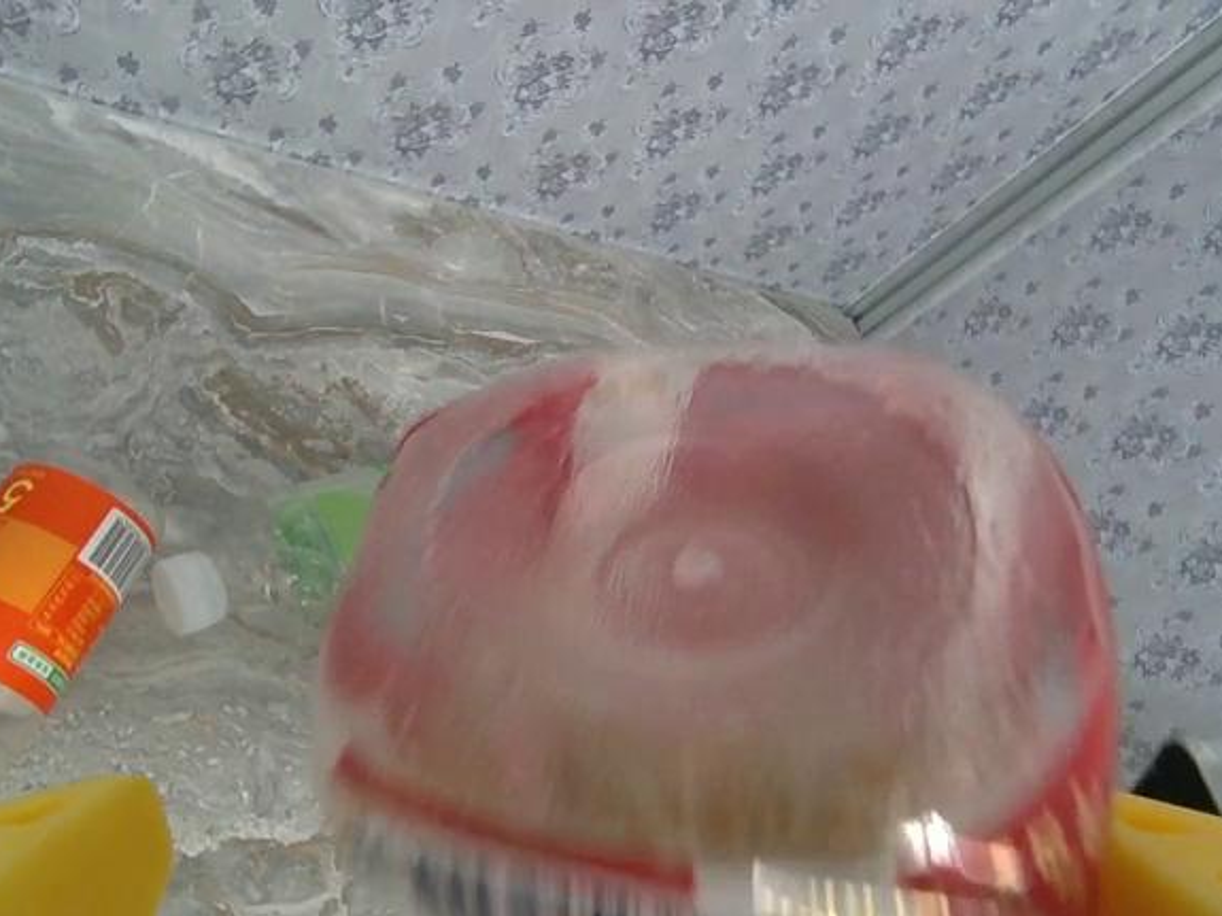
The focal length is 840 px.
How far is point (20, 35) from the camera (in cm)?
43.6
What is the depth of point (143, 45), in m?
0.456
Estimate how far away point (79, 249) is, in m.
0.415
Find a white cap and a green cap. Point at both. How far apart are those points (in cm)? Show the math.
White cap: pixel (190, 591), depth ≈ 32.8 cm
Green cap: pixel (313, 532), depth ≈ 36.0 cm
Gap across the image ≈ 4.5 cm
Depth gap = 36.0 − 32.8 = 3.2 cm
Straight-line distance = √(gap across the image² + depth gap²) = √(4.5² + 3.2²) = 5.5 cm
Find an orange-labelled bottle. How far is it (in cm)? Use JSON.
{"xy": [26, 596], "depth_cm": 28.1}
